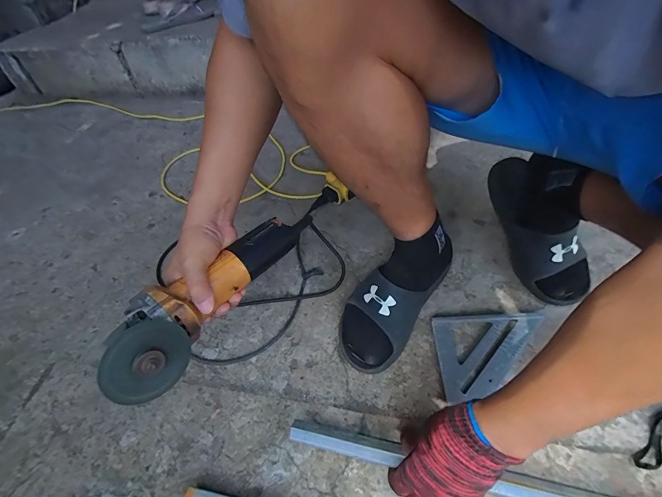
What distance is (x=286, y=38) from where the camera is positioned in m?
0.236

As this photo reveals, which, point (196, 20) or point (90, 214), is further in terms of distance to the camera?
point (196, 20)

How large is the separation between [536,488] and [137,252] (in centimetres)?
77.1

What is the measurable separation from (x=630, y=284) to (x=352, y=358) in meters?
0.358

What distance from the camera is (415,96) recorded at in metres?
0.300

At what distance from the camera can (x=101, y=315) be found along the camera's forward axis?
627 mm

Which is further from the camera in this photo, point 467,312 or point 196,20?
point 196,20

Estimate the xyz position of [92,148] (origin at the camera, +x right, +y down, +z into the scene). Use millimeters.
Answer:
(-704, -294, 1013)

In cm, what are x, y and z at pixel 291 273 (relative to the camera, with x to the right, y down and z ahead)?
(-7.7, 4.9, 66.1)

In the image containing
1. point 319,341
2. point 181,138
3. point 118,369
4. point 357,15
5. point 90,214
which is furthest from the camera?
point 181,138

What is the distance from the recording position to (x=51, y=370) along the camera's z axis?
1.848 feet

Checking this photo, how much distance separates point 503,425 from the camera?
1.066 ft

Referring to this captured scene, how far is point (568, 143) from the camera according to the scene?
0.400 m

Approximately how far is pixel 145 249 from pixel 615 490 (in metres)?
0.848

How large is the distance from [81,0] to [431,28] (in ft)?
6.414

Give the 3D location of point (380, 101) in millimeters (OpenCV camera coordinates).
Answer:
(41, -123, 286)

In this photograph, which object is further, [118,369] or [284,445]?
[284,445]

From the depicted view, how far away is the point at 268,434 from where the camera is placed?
1.578 ft

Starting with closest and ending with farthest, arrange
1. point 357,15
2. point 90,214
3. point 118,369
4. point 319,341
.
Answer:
point 357,15, point 118,369, point 319,341, point 90,214

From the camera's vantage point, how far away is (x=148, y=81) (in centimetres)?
114.1

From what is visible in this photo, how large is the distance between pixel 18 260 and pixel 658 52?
3.341 feet

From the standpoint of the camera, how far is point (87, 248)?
0.743 metres

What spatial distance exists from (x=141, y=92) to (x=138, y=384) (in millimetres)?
1164
